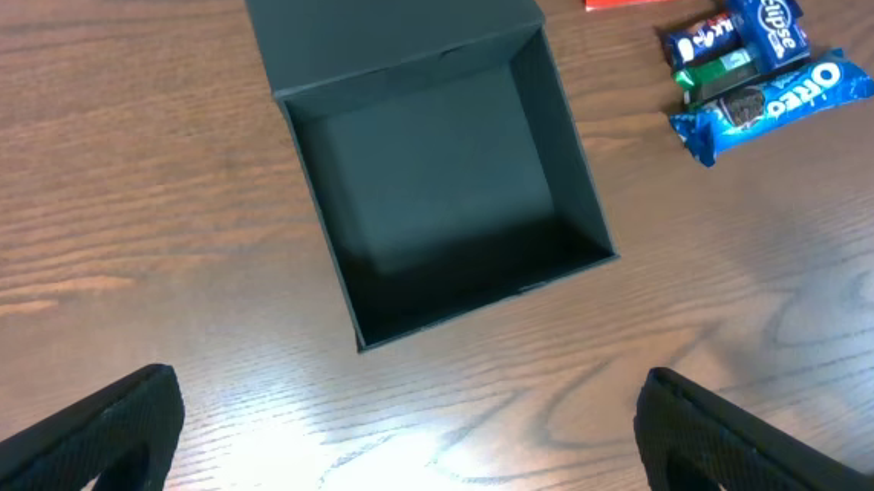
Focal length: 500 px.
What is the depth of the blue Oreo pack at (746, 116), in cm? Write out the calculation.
True size ~ 16.9 cm
Edges: (684, 143), (859, 68)
Apparent size = sqrt((859 - 684)**2 + (143 - 68)**2) = 190 px
Depth = focal length * true size / apparent size = 500 * 16.9 / 190 = 44.5 cm
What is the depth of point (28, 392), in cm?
38.3
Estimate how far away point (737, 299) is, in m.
0.455
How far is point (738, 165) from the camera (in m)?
0.458
